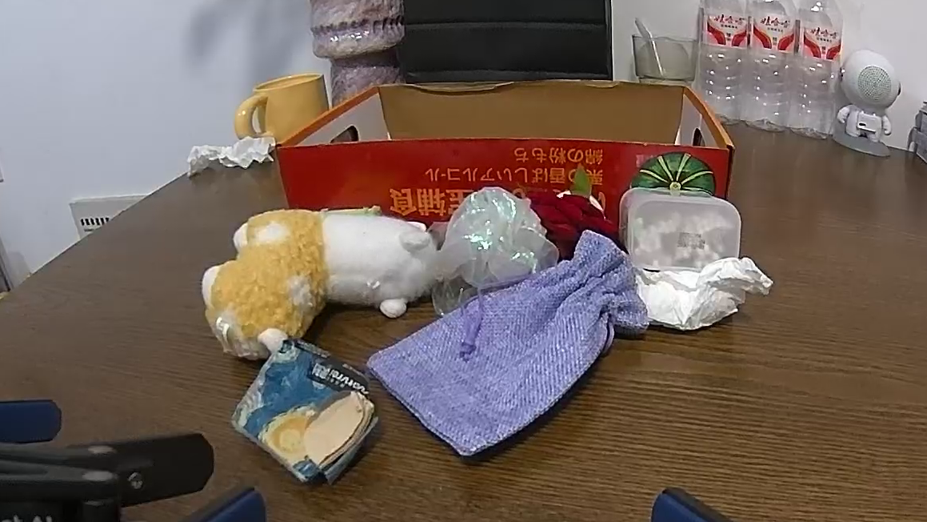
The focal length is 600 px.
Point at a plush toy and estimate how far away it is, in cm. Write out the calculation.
Pixel: (297, 263)
Edges: (205, 304), (428, 233)
Size in pixels = sqrt((428 - 205)^2 + (304 - 233)^2) = 234 px
True size ≈ 12.3 cm
Distance = focal length * true size / size in pixels = 600 * 12.3 / 234 = 31.5 cm
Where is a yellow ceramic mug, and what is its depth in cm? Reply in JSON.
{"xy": [283, 105], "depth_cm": 67.0}
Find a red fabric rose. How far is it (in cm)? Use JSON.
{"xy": [568, 216], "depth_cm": 33.4}
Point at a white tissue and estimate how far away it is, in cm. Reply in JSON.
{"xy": [683, 299], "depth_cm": 29.5}
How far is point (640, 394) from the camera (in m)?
0.268
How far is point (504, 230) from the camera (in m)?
0.298
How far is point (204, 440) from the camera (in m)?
0.170
